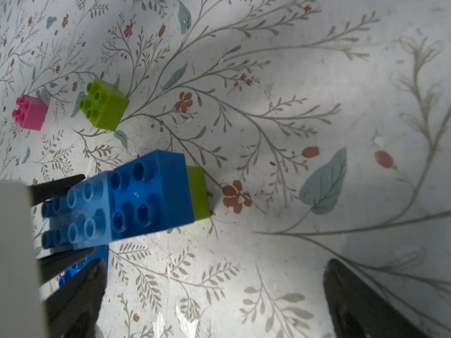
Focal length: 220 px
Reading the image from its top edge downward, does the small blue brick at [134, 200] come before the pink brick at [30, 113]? no
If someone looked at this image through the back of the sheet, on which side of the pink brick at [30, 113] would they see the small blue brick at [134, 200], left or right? left
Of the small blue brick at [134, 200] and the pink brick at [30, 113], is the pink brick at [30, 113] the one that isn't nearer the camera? yes
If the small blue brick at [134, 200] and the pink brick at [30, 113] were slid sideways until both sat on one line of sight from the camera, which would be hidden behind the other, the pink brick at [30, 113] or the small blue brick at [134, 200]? the pink brick
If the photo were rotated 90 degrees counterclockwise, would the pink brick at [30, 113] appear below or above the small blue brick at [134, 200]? below
